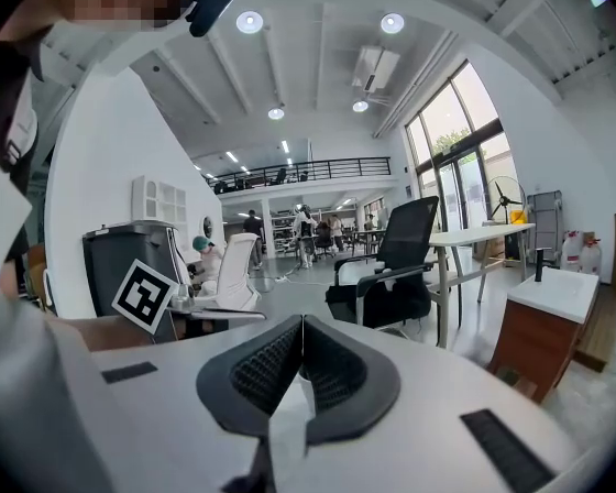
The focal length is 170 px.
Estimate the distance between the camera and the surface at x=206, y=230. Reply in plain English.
Depth: 3.33 m.
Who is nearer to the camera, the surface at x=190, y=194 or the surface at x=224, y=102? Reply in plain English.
the surface at x=190, y=194
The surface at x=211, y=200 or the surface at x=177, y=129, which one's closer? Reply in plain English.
The surface at x=211, y=200 is in front.
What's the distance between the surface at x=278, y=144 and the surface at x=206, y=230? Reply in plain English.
Close to 4.35 m.
